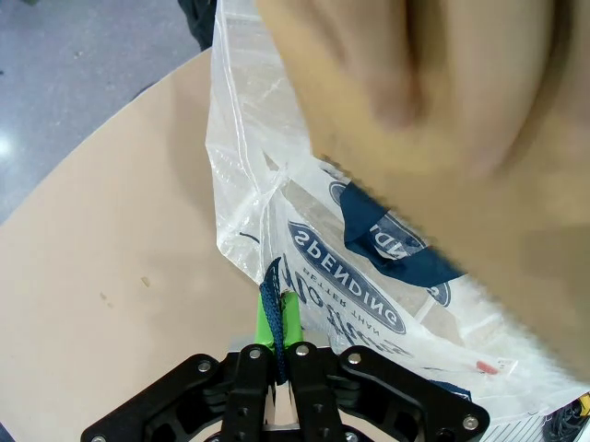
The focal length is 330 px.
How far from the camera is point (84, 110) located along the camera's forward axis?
1.21m

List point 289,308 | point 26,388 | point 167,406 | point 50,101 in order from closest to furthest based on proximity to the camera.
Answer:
point 167,406, point 289,308, point 26,388, point 50,101

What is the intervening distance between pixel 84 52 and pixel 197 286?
1.55m

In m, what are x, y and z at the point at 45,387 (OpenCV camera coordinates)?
(-0.324, 0.210, 0.311)

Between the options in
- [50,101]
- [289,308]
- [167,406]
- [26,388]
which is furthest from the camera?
[50,101]

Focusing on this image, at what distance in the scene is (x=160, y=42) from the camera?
49.90 inches

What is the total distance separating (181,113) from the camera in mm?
363

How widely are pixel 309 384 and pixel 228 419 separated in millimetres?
26

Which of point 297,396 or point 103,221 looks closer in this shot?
point 297,396

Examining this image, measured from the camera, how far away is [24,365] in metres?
0.31

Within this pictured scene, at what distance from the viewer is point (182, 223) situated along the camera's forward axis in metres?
0.35

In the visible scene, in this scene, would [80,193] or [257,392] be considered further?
[80,193]

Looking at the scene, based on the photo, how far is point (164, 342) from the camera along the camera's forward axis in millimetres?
339

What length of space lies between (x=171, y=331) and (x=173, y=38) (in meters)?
1.40

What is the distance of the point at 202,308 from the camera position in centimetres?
34.8

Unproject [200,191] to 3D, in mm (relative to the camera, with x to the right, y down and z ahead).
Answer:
(-104, -38, 359)

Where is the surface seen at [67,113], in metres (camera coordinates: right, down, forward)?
(-1.017, -0.503, 1.197)

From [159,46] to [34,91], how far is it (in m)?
0.69

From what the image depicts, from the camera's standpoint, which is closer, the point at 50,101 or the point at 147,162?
the point at 147,162

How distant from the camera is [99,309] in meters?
0.33

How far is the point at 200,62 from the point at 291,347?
1.239 ft

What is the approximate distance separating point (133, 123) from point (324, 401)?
1.247 feet

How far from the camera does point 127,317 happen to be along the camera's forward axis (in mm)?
336
